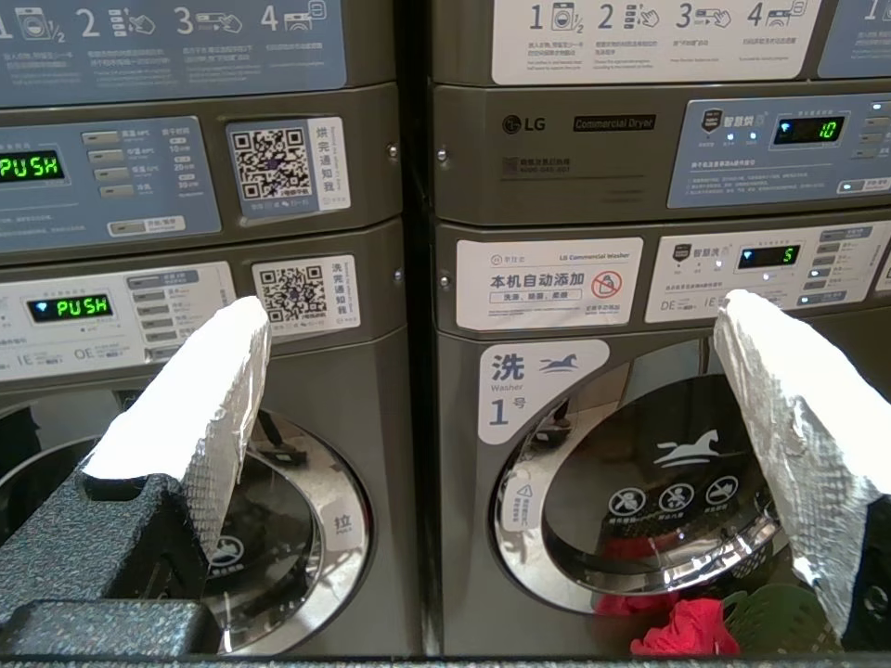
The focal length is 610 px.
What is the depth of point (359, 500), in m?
0.80
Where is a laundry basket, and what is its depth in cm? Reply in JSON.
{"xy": [779, 624], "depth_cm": 101.4}
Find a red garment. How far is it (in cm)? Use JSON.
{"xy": [696, 636], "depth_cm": 91.7}
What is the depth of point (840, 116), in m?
0.57
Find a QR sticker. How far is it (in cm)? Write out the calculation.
Pixel: (271, 149)
Edges: (236, 167), (309, 160)
Apparent span = √((309 - 236)² + (167 - 160)²) = 73 px
Physical span ≈ 6.4 cm
Distance = focal length · physical span / apparent span = 610 · 6.4 / 73 = 53.5 cm
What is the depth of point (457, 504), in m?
0.83
